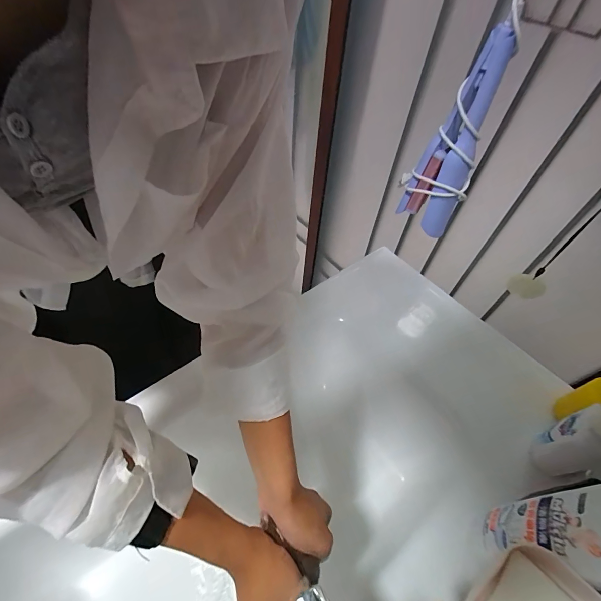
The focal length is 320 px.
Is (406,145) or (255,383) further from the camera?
(406,145)

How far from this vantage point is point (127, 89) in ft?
0.566

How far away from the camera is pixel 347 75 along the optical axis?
0.609 metres

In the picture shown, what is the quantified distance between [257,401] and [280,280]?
0.411ft

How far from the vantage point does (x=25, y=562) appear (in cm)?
40.7

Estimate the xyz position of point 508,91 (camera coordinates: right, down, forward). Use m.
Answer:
(0.272, -0.274, 0.414)

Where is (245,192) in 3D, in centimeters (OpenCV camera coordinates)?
(-4.5, -8.8, 25.9)

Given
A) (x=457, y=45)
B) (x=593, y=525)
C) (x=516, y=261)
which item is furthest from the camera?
(x=516, y=261)

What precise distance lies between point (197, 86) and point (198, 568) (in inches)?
23.35

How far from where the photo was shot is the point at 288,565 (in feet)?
1.012

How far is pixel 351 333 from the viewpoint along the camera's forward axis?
63.6 cm

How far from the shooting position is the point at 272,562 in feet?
0.995

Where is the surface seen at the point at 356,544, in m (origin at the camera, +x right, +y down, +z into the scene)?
(0.086, 0.372, 0.482)

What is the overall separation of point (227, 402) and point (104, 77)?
0.273m

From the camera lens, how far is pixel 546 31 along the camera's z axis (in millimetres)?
366

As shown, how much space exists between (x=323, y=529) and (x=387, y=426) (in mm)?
258

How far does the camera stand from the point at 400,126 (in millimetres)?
573

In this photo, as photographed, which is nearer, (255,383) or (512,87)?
(255,383)

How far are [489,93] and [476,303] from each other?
1.156 ft

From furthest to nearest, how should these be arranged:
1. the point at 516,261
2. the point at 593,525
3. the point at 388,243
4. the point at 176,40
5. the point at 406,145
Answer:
the point at 388,243 → the point at 406,145 → the point at 516,261 → the point at 593,525 → the point at 176,40

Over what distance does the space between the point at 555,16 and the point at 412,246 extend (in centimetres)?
37.4

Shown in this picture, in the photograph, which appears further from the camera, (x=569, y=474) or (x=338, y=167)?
(x=338, y=167)

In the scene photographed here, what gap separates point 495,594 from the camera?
254 mm
